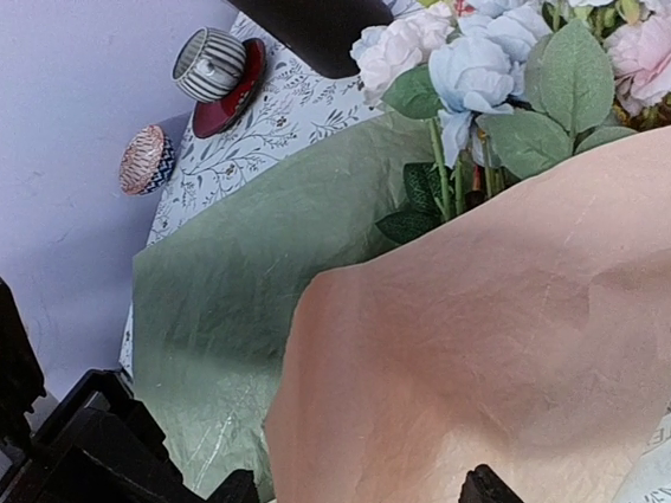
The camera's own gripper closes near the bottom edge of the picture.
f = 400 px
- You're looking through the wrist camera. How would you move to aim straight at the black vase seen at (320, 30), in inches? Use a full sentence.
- The alignment correction needed for the black vase seen at (320, 30) in the gripper's frame is 1.1 in left and 6.1 in up.
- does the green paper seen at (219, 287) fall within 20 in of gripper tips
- yes
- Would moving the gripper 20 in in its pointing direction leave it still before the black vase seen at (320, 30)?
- no
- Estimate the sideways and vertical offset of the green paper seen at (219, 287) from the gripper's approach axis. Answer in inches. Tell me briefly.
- Shift 4.2 in left and 1.8 in down.
